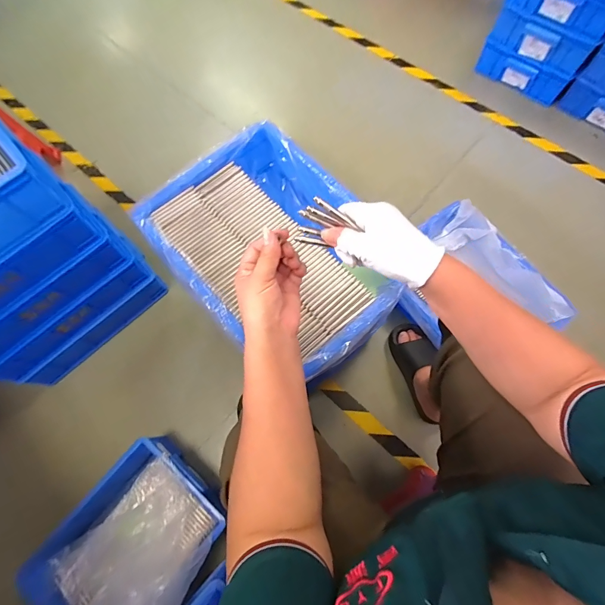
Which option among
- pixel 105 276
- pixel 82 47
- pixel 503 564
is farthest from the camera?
pixel 82 47

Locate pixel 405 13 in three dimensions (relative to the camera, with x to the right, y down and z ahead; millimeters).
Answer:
(415, -1164, 1372)

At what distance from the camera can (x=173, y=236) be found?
0.560m

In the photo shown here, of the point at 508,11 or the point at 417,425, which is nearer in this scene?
the point at 417,425

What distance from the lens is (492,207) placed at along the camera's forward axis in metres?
1.217

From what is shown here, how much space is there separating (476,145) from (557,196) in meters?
0.304

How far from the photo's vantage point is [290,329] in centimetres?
37.3

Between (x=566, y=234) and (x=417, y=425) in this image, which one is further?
(x=566, y=234)

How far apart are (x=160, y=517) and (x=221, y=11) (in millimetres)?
1921

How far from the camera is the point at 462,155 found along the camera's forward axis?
118.1cm

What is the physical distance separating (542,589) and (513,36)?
136.9 cm

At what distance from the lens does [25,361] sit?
0.796m

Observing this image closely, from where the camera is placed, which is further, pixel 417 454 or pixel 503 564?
pixel 417 454

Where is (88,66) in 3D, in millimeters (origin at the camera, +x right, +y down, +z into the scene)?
(-1122, -1235, 1782)

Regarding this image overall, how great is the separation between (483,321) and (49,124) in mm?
2252

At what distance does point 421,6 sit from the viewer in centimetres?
132.1

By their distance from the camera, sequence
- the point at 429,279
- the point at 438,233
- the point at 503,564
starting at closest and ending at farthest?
the point at 503,564 < the point at 429,279 < the point at 438,233

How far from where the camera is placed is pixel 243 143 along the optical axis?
0.619 metres

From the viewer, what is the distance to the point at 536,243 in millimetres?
1189

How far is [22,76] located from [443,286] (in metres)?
2.233

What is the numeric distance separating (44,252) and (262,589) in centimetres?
64.7

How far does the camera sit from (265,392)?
34.5cm

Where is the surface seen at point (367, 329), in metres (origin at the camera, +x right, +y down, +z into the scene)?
(0.097, 0.040, 0.504)
